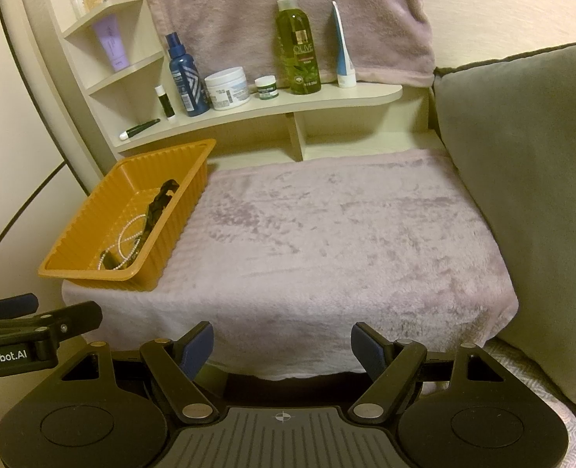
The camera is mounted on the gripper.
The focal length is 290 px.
Do you think point 185,62 or point 359,8 is closer to the camera?
Answer:
Point 359,8
Would point 192,205 be more than 70cm from the camera in this shot? True or false?
Answer:
False
Point 354,94 is how far from the camera?
Answer:
37.1cm
Find the distance between point 237,6 and the camera.
Answer:
33.9cm
I'd like the distance from the camera to point 221,75.
Answer:
39.0cm
please estimate depth for point 483,84
Answer:
25.5cm
Tell me how far it is between point 354,94 and point 221,75.
Answer:
19.8cm
